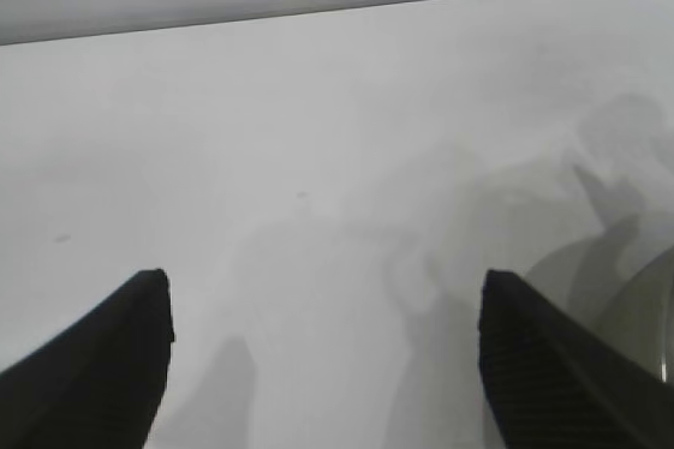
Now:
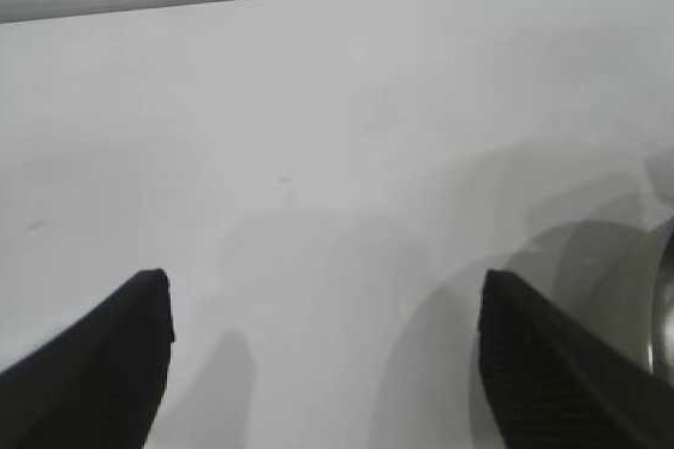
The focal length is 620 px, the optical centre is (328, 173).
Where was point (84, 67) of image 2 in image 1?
[108, 84]
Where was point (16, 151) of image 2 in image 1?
[43, 165]
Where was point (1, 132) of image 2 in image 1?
[29, 146]
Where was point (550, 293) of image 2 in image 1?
[560, 307]
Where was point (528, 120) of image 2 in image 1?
[537, 136]
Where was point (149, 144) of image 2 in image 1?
[169, 158]
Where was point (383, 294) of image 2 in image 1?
[395, 306]
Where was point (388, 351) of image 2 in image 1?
[400, 362]
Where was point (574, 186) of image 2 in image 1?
[583, 202]
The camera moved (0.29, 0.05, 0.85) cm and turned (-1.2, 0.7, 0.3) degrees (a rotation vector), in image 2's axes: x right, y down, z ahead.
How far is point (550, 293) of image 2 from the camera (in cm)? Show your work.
Same point in image 1: (560, 307)
Lens distortion: small
With the camera's turn undone = (560, 307) rotated by (1.2, -0.7, -0.3) degrees = (551, 292)
Disparity in x = 551 - 550 = 1 px, too small to triangulate
Estimated depth ≈ 34.4 cm
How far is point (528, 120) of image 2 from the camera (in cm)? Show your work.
Same point in image 1: (537, 136)
Lens distortion: small
With the camera's turn undone = (537, 136) rotated by (1.2, -0.7, -0.3) degrees = (529, 122)
Disparity in y = 122 - 120 = 2 px, too small to triangulate
Estimated depth ≈ 40.5 cm
